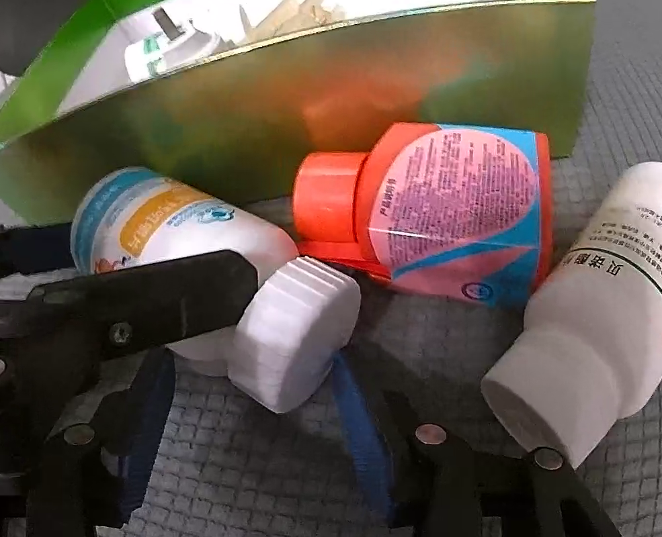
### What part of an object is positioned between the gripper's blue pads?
A bottle's ribbed white cap

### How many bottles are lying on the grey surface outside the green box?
There are three bottles lying outside the box.

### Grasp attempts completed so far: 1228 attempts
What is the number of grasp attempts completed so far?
So far, 1228 attempts have been completed.

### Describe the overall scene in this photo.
Bottles with printed labels lie on a grey textured surface in front of an open green box with more items inside. Some of the bottles are white, and another is red-orange with a pink and blue label. Dark gripper parts with blue pads reach in from the lower part of the view.

### Is the plain white bottle at pixel (607, 313) at a shallower depth than the spot at pixel (149, 82)? Write 1 for yes and 0 for no.
1

